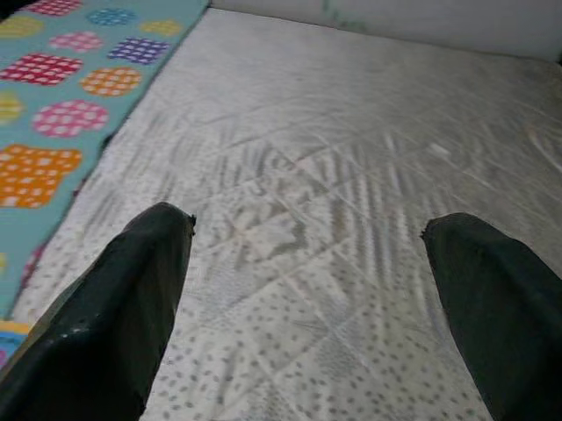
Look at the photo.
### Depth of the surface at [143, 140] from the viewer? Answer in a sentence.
The camera sees the surface at [143, 140] at a depth of 68.2cm.

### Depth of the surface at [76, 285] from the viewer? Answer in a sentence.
The camera sees the surface at [76, 285] at a depth of 6.3cm.

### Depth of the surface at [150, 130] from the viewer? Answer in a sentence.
The camera sees the surface at [150, 130] at a depth of 70.7cm.

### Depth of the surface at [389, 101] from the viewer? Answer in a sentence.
The camera sees the surface at [389, 101] at a depth of 92.1cm.

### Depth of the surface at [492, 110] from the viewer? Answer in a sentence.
The camera sees the surface at [492, 110] at a depth of 96.3cm.

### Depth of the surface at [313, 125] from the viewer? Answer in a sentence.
The camera sees the surface at [313, 125] at a depth of 78.9cm.

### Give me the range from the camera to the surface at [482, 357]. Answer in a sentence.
The picture puts the surface at [482, 357] at a depth of 7.7cm.

